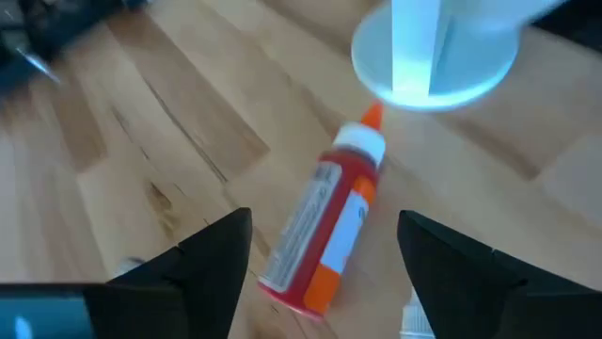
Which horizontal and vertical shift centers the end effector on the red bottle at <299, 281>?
Left by 12 mm, down by 32 mm.
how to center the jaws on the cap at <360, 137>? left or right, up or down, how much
Right by 20 mm, up by 18 mm.
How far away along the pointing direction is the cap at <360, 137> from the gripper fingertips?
61 mm.
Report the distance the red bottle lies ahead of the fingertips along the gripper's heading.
10 mm.
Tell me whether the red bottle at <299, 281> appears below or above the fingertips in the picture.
Below.
